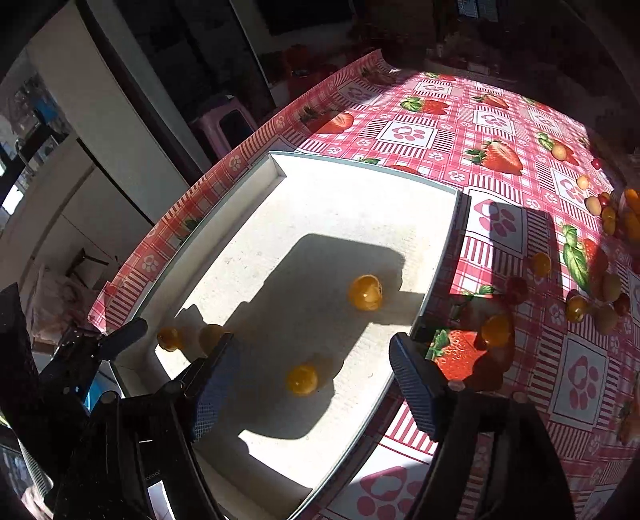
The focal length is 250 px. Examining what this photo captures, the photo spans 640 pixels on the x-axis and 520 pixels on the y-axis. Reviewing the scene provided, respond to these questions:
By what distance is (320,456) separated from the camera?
0.13 meters

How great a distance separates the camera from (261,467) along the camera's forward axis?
0.419 feet

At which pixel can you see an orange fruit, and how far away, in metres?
(496, 330), 0.125 metres

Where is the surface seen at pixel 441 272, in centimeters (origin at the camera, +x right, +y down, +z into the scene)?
(9.9, -0.1, 17.2)

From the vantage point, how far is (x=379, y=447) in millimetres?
123

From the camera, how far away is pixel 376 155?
0.26m

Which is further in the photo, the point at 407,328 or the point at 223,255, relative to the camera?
the point at 223,255

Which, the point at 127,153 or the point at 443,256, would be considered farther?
the point at 127,153

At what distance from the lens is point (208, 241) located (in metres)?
0.23

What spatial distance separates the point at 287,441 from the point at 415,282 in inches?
5.71

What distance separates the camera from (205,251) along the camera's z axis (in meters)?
0.23

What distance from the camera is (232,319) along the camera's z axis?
0.19 metres

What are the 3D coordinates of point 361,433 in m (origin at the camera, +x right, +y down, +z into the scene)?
(0.024, 0.081, 0.104)

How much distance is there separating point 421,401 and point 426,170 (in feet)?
0.78

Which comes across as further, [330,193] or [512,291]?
[330,193]

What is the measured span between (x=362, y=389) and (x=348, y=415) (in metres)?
0.02

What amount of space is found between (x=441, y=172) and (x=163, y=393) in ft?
0.95

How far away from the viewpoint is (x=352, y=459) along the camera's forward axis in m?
0.12

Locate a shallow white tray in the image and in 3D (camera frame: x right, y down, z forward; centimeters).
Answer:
(417, 243), at (8.4, -2.4, 18.8)
